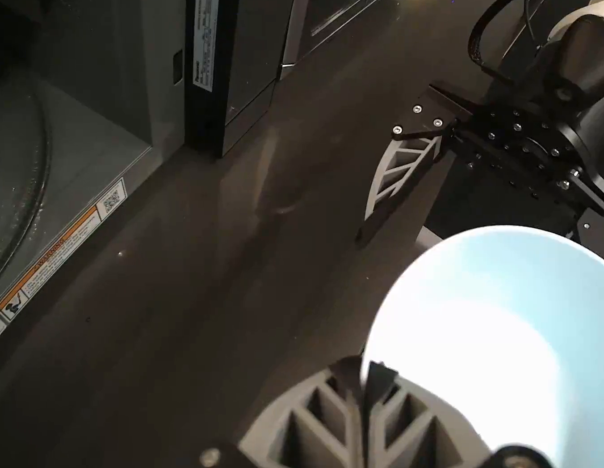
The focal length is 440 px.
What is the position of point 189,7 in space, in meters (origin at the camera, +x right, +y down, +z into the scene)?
(-0.079, -0.155, 0.299)

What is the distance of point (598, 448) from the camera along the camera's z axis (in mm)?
138

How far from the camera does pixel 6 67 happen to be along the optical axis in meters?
0.37

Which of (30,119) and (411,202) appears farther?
(411,202)

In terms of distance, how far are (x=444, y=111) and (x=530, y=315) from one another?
13.8 cm

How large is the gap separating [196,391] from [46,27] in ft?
0.97

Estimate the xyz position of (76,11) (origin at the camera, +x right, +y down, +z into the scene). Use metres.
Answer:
(-0.156, -0.152, 0.292)

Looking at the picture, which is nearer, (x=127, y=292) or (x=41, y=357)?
(x=41, y=357)

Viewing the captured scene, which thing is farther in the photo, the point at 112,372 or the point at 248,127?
the point at 248,127

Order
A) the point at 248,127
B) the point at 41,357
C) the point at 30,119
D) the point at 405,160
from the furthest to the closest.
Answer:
the point at 248,127 > the point at 30,119 > the point at 41,357 > the point at 405,160

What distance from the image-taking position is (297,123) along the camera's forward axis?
479 millimetres

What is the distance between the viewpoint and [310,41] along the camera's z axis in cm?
46.1

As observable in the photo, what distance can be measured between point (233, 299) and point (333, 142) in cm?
21.2

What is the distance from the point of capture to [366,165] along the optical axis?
47.4 cm

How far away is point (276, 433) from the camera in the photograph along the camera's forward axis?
0.08 metres

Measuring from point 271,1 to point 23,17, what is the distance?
0.20m

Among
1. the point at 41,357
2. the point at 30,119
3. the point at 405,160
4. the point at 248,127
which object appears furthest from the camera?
the point at 248,127

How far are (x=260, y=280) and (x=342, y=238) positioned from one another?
9.3cm

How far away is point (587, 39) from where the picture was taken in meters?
0.18

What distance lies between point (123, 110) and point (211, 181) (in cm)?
9.8

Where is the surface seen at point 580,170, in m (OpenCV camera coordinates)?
(0.149, -0.036, 0.213)

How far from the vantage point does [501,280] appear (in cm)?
15.0

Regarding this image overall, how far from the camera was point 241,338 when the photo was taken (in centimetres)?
35.2
